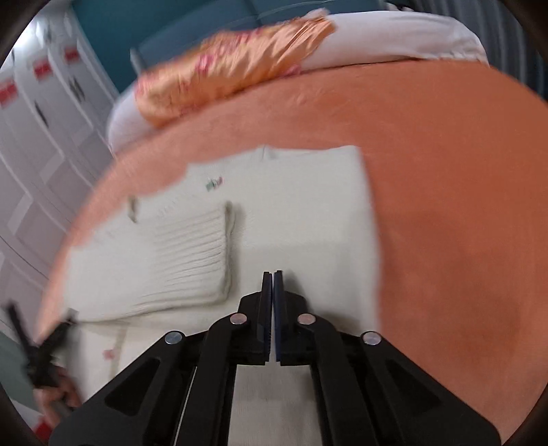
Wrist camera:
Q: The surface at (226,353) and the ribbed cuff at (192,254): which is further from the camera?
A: the ribbed cuff at (192,254)
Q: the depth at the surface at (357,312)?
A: approx. 10.5 cm
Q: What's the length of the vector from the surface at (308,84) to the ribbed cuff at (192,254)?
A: approx. 44.1 cm
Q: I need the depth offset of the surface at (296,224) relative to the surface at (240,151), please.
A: approx. -14.2 cm
